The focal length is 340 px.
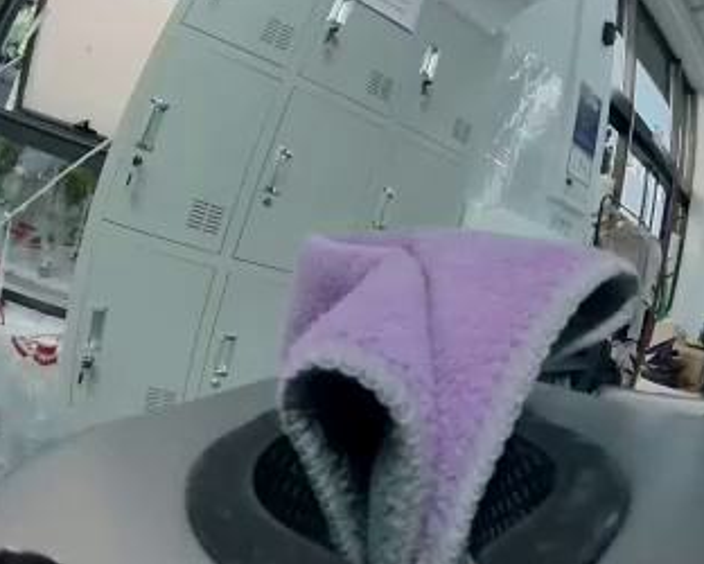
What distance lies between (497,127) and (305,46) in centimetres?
70.6

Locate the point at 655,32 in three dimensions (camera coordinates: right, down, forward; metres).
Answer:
(3.949, -3.025, 2.588)

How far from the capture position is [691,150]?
343.1cm

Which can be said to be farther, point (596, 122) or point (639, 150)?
point (639, 150)

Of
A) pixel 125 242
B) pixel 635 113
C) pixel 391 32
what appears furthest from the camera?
pixel 635 113

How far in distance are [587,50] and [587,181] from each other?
93.8 centimetres

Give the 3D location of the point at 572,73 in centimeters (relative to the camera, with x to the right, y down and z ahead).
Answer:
(138.9, -126.2, 159.9)

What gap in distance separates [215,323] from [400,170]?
0.60 meters

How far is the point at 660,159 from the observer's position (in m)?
2.78

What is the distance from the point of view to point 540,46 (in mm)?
1465

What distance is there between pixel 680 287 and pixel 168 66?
19.424ft

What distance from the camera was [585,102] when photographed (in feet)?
5.58

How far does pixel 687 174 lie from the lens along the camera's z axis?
347.4 cm

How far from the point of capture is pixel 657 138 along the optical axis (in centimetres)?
271.8

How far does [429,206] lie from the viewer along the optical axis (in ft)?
3.02

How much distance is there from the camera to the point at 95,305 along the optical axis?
67.0 centimetres

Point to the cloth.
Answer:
(443, 348)

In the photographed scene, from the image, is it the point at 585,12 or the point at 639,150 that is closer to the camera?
the point at 585,12

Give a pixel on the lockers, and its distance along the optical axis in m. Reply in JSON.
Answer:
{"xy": [271, 168], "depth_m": 0.732}
